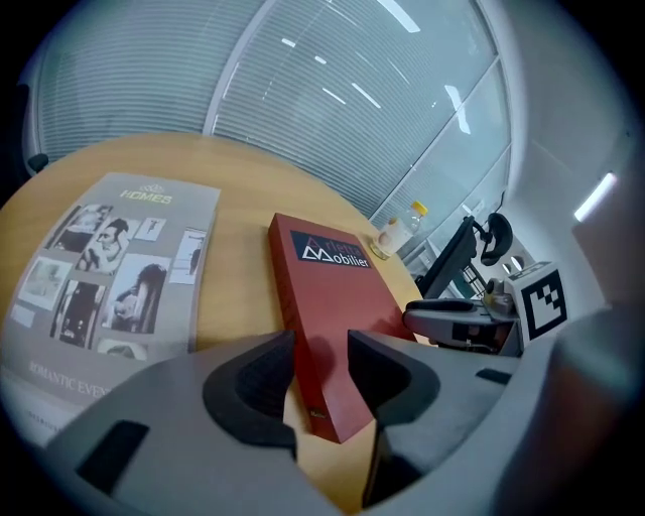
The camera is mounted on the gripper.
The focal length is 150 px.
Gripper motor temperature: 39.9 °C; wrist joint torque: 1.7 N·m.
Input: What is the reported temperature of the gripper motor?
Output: 39.9 °C
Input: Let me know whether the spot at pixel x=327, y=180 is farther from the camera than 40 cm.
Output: Yes
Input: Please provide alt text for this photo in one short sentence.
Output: A gripper with dark fingertips reaches toward a red item beside a grey book on a wooden table.
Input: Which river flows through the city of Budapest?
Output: The Danube
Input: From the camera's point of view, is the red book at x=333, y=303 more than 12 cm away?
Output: Yes
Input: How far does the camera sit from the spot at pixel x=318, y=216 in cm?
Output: 36.9 cm
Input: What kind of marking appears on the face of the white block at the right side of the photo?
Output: A black-and-white square marker
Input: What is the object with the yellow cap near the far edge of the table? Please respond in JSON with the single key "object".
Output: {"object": "bottle"}
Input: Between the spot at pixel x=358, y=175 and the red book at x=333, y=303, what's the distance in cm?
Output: 87.2 cm
